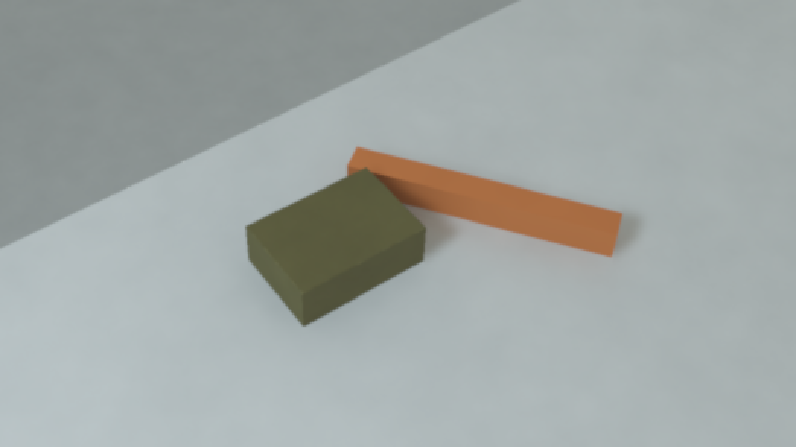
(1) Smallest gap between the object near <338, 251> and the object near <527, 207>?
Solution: about 0.006 m
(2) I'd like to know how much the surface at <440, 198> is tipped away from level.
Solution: about 89°
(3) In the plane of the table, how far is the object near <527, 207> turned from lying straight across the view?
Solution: about 18°
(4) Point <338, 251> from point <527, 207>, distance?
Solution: about 0.142 m
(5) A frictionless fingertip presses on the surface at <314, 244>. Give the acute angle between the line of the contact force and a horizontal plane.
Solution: about 90°
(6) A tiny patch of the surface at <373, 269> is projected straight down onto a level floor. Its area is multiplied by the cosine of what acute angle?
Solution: about 90°
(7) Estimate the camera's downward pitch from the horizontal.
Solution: about 48°
